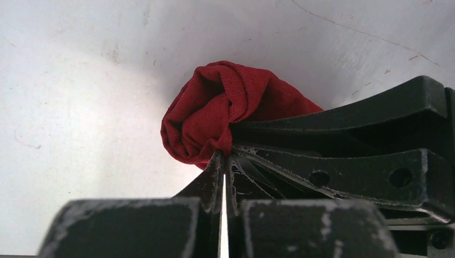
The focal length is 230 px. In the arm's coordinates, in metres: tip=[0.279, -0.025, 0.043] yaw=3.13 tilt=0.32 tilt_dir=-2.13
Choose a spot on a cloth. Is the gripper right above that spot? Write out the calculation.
Cloth: at (233, 93)
Going straight down, the gripper lands at: (218, 127)
Error right in the image ≈ 0.003 m
Error up in the image ≈ 0.047 m
Image right, in the arm's axes = (cos(yaw), sin(yaw)) = (cos(3.13), sin(3.13)) = (-1.000, 0.012)
Image up, in the arm's axes = (-sin(yaw), cos(yaw)) = (-0.012, -1.000)
Move = error right × image right + error up × image up = 0.003 × (-1.000, 0.012) + 0.047 × (-0.012, -1.000) = (-0.004, -0.047) m
Goal = tip + move = (0.279, -0.025) + (-0.004, -0.047) = (0.275, -0.072) m
Distance to move = √((-0.004)² + (-0.047)²) = 0.047 m
Lined up (within 0.02 m)? 0.047 ≥ 0.02, so no
